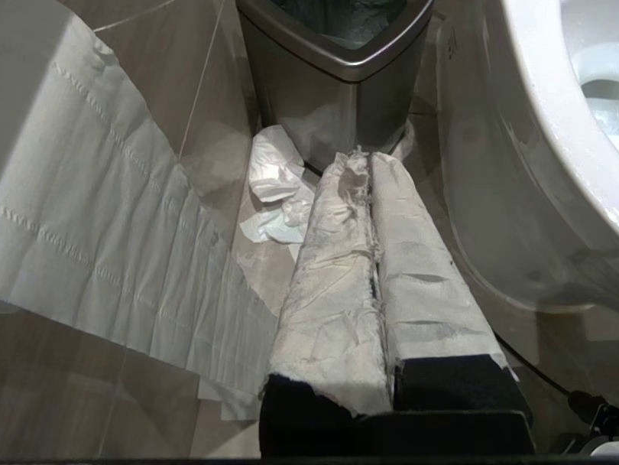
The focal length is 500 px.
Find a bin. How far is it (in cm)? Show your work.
Position in the image: (334, 7)
Endpoints: (249, 62), (427, 22)
Apparent size = √((427 - 249)² + (62 - 22)²) = 182 px
True size ≈ 24.9 cm
Distance = focal length · true size / apparent size = 500 · 24.9 / 182 = 68.4 cm
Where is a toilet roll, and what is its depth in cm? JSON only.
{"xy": [11, 196], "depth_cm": 15.1}
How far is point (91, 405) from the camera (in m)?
0.393
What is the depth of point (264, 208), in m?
0.810
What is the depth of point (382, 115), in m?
0.711
